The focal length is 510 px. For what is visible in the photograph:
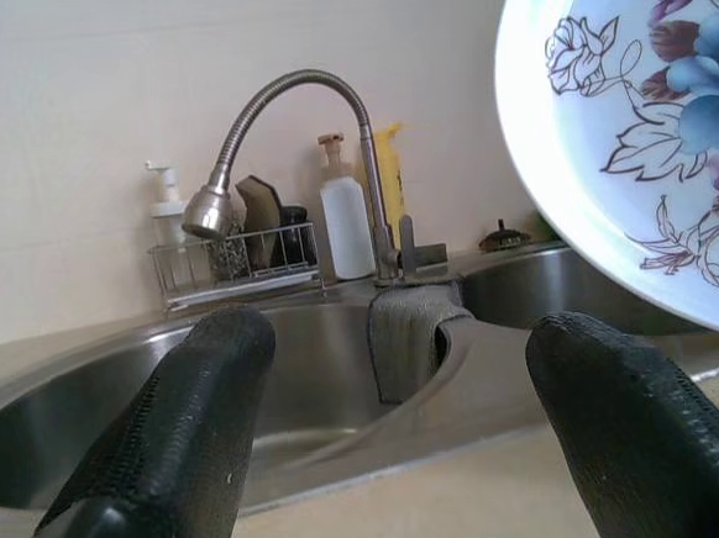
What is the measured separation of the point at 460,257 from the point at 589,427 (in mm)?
673

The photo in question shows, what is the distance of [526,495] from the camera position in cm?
19.0

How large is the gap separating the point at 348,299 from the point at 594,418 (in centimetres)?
53.0

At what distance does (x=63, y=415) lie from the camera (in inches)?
18.21

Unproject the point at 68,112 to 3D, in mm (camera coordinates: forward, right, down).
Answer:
(634, -362, -195)

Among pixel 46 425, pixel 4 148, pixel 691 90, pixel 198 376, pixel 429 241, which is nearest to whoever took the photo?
pixel 198 376

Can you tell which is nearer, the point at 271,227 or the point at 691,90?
the point at 691,90

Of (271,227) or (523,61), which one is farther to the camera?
(271,227)

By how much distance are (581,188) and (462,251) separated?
59.3 centimetres

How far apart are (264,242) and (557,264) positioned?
15.70 inches

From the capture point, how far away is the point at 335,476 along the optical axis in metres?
0.221

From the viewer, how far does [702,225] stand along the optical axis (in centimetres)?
17.2

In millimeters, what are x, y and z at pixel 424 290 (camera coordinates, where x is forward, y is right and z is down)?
(550, 71, 24)

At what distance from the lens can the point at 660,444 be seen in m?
0.063

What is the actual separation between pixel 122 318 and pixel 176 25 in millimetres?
387

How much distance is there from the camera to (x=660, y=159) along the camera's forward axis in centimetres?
18.3

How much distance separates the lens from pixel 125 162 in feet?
2.145

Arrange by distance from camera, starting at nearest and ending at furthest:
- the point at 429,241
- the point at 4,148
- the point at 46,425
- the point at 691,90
the point at 691,90
the point at 46,425
the point at 4,148
the point at 429,241

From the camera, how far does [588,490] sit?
0.080 m

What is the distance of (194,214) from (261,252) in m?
0.214

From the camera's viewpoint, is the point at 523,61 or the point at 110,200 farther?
the point at 110,200

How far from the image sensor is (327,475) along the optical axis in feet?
0.733

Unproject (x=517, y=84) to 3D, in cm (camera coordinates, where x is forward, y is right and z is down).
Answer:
(19.9, 6.2, -7.3)
